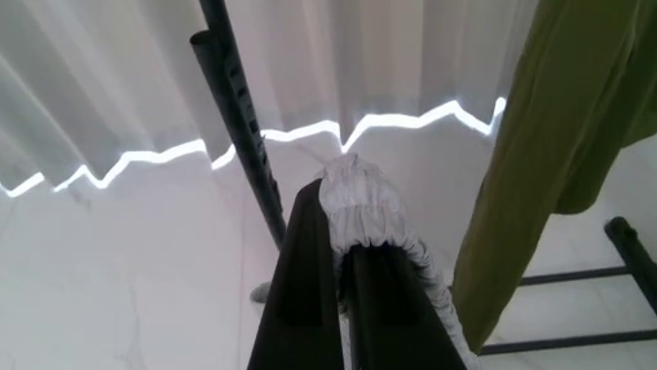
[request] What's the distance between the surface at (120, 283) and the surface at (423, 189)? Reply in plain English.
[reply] Around 0.820 m, point to point.
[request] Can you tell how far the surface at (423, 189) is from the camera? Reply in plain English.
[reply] About 1.123 m.
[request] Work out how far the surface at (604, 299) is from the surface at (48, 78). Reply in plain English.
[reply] I'd say 1.411 m.
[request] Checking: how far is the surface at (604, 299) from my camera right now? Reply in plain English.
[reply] I'd estimate 0.877 m.
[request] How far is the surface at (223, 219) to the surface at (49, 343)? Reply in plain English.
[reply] Approximately 0.512 m.
